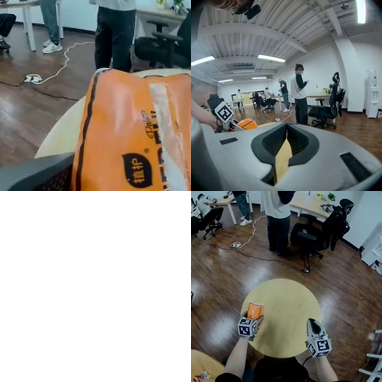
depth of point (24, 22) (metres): 3.03
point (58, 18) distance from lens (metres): 2.51
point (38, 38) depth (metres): 2.69
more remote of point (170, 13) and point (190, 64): point (170, 13)
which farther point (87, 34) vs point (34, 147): point (87, 34)
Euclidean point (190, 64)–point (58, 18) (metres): 2.45
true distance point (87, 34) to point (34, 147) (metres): 2.37
